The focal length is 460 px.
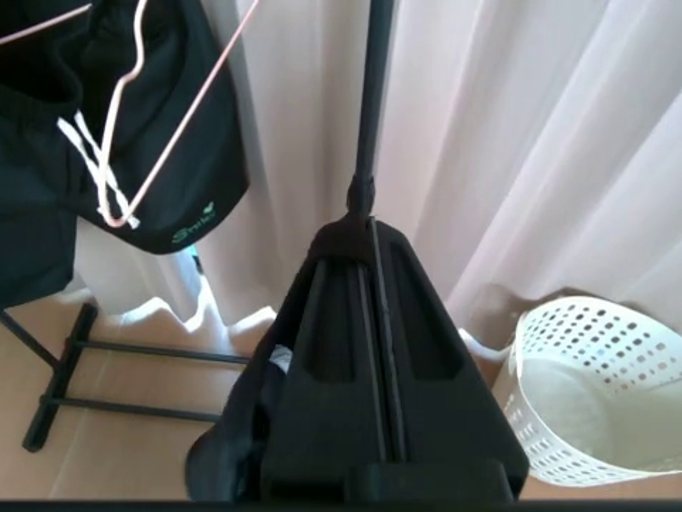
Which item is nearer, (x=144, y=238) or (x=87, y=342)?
(x=144, y=238)

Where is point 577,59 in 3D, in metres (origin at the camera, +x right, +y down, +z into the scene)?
(0.297, -0.248, 0.584)

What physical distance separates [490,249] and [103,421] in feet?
3.417

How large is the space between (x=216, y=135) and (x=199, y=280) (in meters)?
0.711

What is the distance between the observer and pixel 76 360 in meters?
1.255

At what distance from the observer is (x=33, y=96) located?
45.9 centimetres

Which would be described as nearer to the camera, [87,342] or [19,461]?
[19,461]

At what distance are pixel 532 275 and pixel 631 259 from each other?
189 mm

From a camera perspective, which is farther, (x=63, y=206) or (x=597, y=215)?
(x=597, y=215)

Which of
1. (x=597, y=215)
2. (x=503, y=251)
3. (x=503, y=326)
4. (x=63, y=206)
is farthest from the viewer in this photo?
(x=503, y=326)

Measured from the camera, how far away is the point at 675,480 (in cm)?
116.2

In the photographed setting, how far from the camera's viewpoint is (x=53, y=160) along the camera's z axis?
0.465m

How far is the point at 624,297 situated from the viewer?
106.2cm

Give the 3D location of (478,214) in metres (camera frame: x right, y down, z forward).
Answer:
(0.254, -0.078, 0.863)

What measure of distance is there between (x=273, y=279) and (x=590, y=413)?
892 millimetres

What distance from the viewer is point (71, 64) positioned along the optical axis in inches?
19.13

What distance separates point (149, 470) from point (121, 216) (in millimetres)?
800

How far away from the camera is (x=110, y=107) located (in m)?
0.524

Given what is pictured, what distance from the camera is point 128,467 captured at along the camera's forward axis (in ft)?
3.637

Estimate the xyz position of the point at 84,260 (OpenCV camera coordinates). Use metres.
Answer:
(-0.627, 0.012, 1.109)

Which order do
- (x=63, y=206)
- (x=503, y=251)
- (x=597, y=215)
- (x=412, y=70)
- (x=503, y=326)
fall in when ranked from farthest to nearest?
(x=503, y=326)
(x=503, y=251)
(x=597, y=215)
(x=412, y=70)
(x=63, y=206)

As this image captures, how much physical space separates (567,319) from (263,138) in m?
0.850

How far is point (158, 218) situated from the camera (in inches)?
26.58
